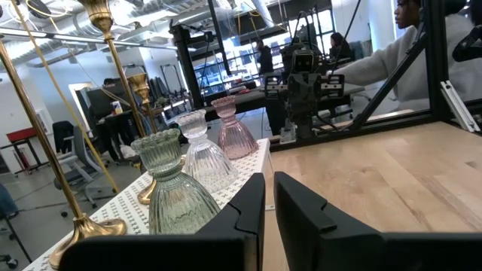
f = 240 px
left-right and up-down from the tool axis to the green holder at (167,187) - Left: 6.8 centimeters, down: 4.4 centimeters.
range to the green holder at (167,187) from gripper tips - 10.4 centimeters.
